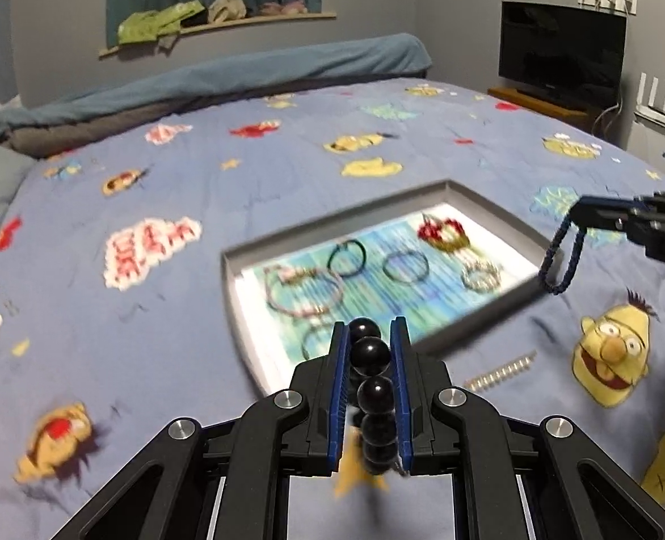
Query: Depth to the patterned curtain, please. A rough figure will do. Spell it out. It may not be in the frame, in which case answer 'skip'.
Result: skip
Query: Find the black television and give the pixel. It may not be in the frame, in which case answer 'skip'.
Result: (562, 50)
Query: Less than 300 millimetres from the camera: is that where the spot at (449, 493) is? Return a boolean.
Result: true
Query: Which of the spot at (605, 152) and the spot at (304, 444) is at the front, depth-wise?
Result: the spot at (304, 444)
